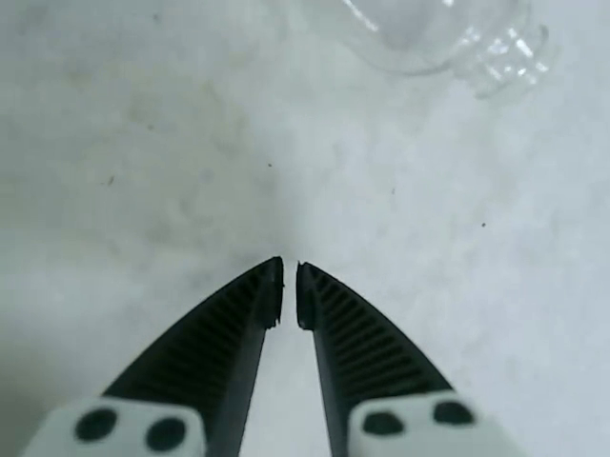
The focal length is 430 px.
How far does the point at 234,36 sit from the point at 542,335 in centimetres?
13.9

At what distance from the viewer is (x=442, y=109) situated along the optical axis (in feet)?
0.42

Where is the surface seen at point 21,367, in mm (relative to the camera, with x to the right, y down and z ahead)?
(-91, 43, 134)

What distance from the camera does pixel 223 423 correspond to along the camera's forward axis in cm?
8.2

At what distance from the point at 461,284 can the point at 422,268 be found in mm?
15

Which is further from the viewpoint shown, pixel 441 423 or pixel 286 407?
pixel 286 407

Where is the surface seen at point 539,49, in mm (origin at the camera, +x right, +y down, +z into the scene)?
(65, -52, 125)

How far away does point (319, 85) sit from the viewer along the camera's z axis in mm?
123

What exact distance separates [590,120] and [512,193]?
0.03 metres

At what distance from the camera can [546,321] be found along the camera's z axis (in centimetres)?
14.9

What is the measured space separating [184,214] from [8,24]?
0.07 meters

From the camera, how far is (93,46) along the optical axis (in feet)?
0.38

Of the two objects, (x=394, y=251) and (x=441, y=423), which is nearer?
(x=441, y=423)

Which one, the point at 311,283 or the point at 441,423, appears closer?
the point at 441,423

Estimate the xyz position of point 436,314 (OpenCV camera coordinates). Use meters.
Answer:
(0.041, 0.029, 0.145)

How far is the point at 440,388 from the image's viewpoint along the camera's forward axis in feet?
0.28

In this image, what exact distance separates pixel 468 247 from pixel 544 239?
26 millimetres

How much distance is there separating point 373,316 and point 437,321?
47 millimetres

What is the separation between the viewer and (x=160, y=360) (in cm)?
9.1

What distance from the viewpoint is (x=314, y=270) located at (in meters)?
0.13

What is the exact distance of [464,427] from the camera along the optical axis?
0.07 meters
